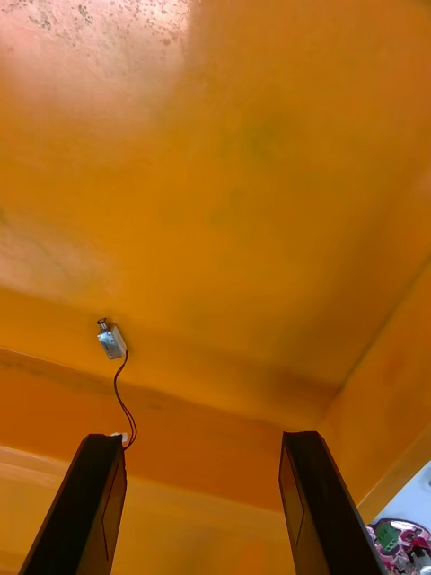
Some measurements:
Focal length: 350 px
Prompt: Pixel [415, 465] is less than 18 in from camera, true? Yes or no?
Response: Yes.

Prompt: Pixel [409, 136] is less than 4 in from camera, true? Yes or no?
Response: No.

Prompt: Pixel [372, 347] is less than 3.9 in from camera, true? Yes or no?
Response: No.

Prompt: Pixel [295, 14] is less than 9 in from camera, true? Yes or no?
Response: Yes.

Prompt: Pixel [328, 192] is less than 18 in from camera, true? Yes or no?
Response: Yes.

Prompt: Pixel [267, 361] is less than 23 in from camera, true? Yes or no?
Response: Yes.

